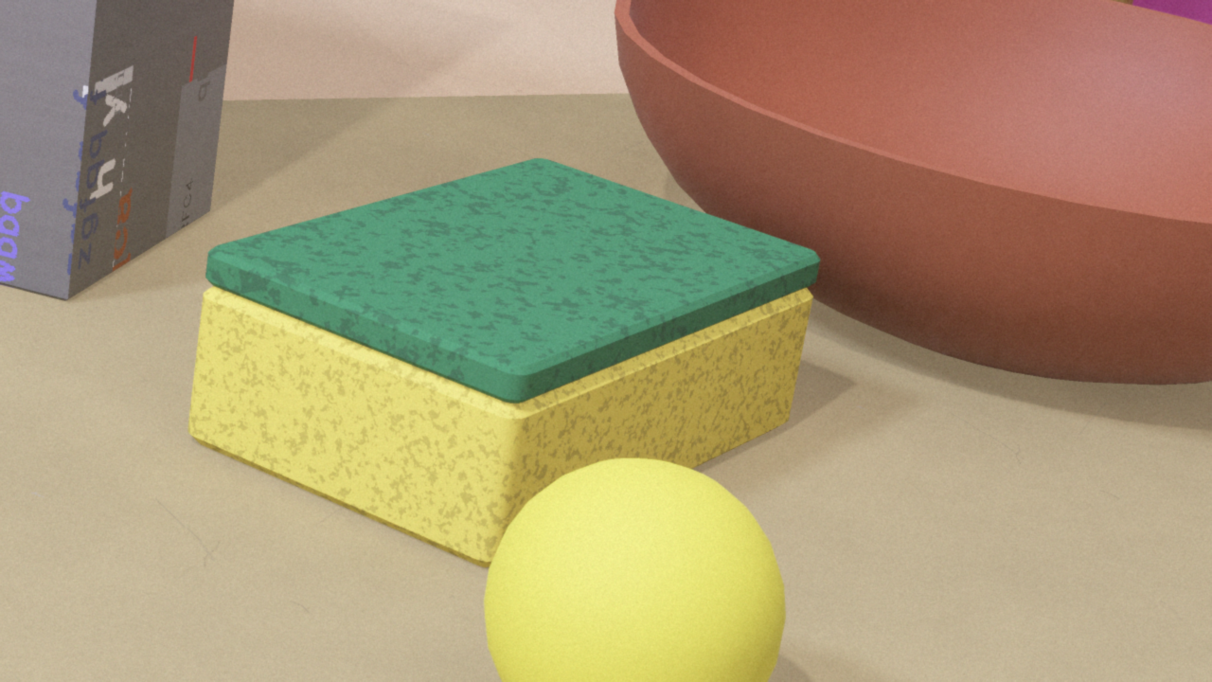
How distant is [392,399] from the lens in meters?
0.405

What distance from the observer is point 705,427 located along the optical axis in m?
0.449

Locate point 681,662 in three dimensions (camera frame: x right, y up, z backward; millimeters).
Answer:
(9, -40, -335)

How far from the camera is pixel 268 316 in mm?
415

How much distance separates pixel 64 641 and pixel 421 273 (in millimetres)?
92

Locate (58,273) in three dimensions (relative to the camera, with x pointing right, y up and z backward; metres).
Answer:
(-0.098, 0.012, -0.478)

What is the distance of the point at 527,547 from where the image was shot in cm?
34.2

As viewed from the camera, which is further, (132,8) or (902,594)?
(132,8)

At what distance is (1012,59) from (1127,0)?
97.4 centimetres

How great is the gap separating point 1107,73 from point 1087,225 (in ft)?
0.577

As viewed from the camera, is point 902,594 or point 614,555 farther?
point 902,594

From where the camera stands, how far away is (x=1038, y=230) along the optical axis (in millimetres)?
465

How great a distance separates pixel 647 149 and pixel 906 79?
0.063 meters

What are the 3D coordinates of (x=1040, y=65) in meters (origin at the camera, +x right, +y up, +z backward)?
(0.103, 0.065, -0.632)

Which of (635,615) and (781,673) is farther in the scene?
(781,673)

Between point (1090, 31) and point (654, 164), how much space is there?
0.108m

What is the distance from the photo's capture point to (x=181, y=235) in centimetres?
52.4

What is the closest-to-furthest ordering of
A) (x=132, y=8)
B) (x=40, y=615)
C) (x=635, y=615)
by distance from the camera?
(x=635, y=615)
(x=40, y=615)
(x=132, y=8)

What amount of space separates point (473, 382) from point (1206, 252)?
0.144 m

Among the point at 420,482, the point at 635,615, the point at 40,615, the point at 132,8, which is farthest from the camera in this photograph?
the point at 132,8

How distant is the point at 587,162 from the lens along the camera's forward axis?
61.7 cm

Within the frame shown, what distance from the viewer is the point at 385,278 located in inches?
16.50

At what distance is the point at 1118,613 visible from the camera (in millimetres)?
427
